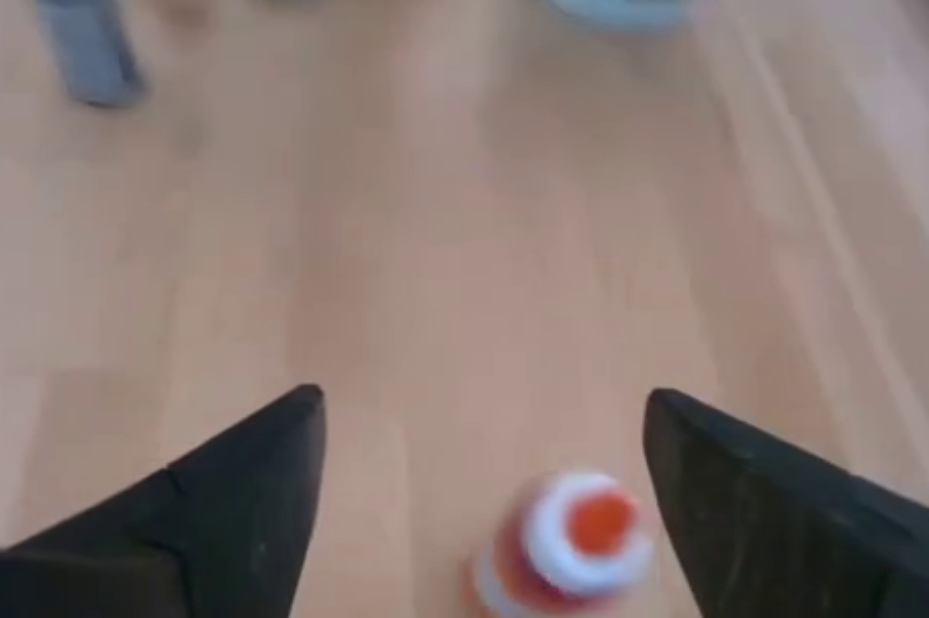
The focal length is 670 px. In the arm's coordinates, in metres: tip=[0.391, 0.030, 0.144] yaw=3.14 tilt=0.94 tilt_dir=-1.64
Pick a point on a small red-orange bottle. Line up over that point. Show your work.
Small red-orange bottle: at (561, 551)
Going straight down, the gripper lands at: (415, 600)
Gap right in the image ≈ 0.029 m
Gap up in the image ≈ -0.003 m
Image right, in the arm's axes = (cos(yaw), sin(yaw)) = (cos(3.14), sin(3.14)) = (-1.000, 0.002)
Image up, in the arm's axes = (-sin(yaw), cos(yaw)) = (-0.002, -1.000)
Move = gap right × image right + gap up × image up = 0.029 × (-1.000, 0.002) + (-0.003) × (-0.002, -1.000) = (-0.029, 0.003) m
Target = tip + move = (0.391, 0.030) + (-0.029, 0.003) = (0.362, 0.033) m
Length of the move = √((-0.029)² + 0.003²) = 0.029 m
Already lined up (within 0.02 m)? 0.029 ≥ 0.02, so no
